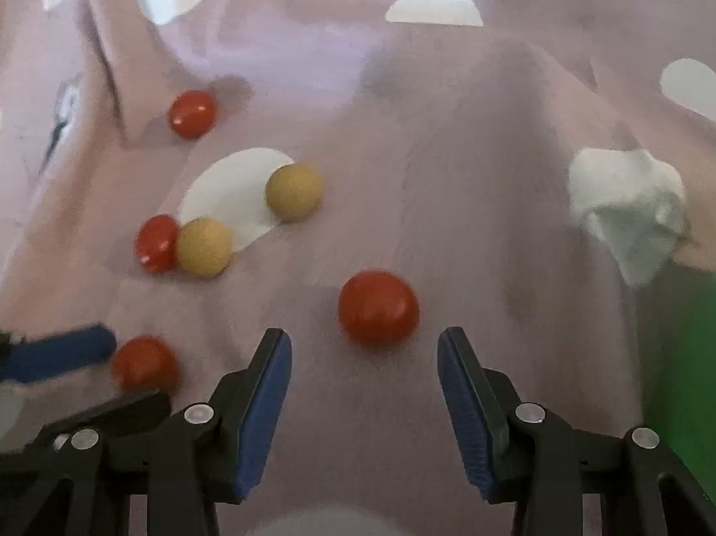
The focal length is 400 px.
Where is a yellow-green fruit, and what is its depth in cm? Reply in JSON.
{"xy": [201, 250], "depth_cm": 16.3}
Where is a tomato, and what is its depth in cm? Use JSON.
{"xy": [378, 312], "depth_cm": 13.5}
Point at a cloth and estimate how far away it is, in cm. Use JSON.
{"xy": [542, 32], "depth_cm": 23.7}
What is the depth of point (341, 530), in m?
0.098
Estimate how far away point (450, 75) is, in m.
0.209
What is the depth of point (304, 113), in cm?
23.1
